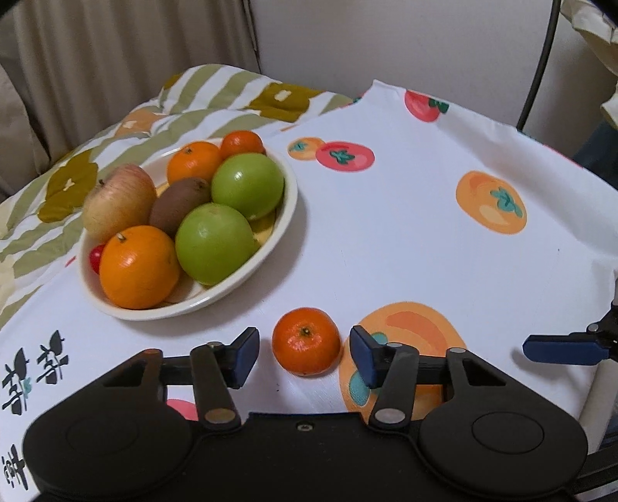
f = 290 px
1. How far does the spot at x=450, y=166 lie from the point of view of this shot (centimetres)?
27.1
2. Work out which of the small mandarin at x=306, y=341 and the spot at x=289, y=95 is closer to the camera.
small mandarin at x=306, y=341
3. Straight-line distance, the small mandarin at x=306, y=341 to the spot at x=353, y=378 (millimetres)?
41
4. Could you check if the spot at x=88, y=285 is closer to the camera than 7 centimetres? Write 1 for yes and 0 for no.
0
